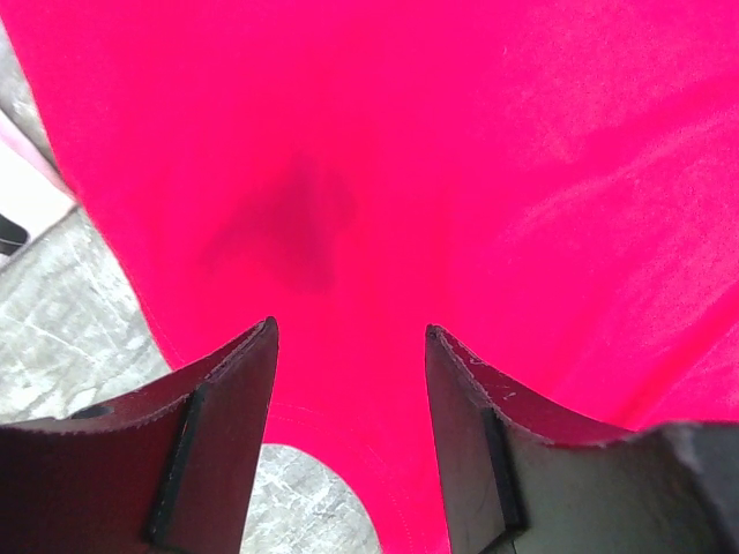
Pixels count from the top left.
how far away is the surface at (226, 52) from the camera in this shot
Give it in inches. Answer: 8.0 inches
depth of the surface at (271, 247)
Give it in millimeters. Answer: 225 millimeters
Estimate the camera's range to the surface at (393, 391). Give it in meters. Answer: 0.255 meters
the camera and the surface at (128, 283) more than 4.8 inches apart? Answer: yes
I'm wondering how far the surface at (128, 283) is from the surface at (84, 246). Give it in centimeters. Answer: 2.5 centimeters
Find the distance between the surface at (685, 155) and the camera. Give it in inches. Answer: 10.3 inches
